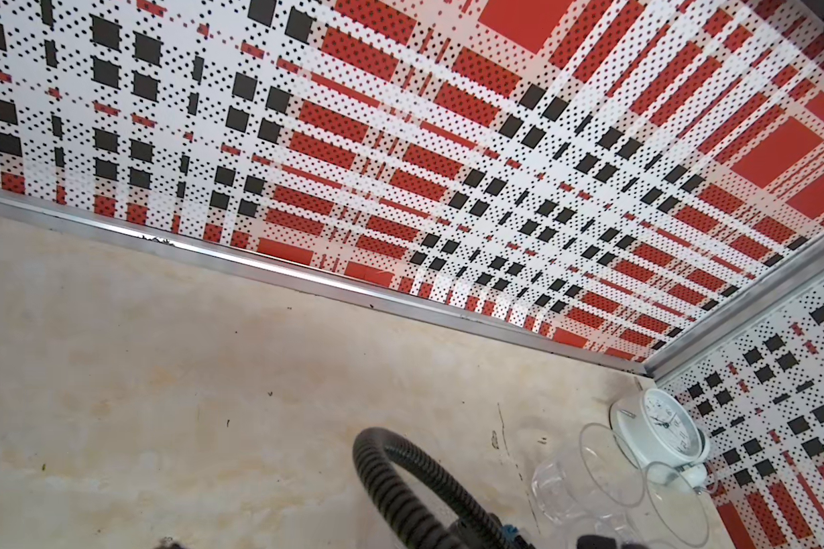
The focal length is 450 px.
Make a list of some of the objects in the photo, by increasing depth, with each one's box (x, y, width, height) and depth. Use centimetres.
clear drinking glass: [632, 462, 77, 87], 59.7 cm
white kitchen scale: [610, 387, 100, 100], 60.3 cm

